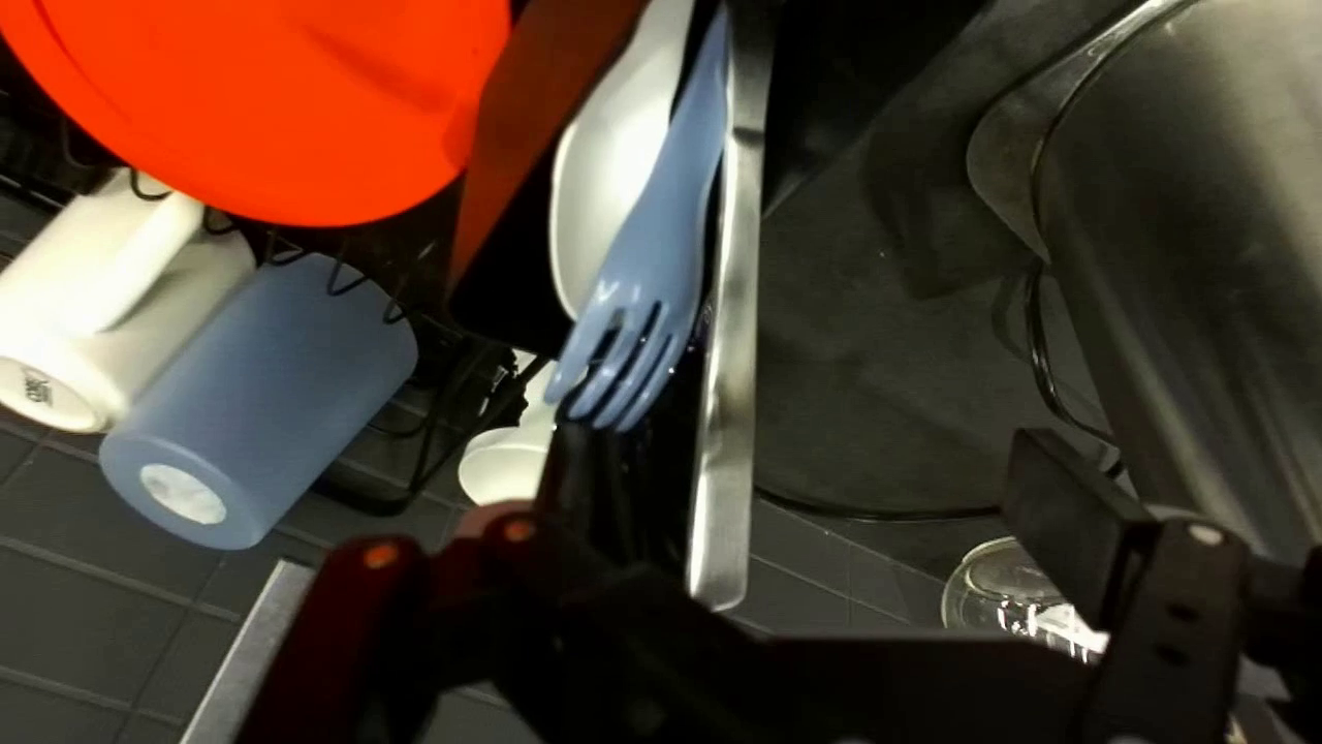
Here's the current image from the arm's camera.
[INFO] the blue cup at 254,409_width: 7.8 centimeters
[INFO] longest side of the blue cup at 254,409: 13.8 centimeters
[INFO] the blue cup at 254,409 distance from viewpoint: 31.9 centimeters
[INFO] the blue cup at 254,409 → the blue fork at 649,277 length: 23.4 centimeters
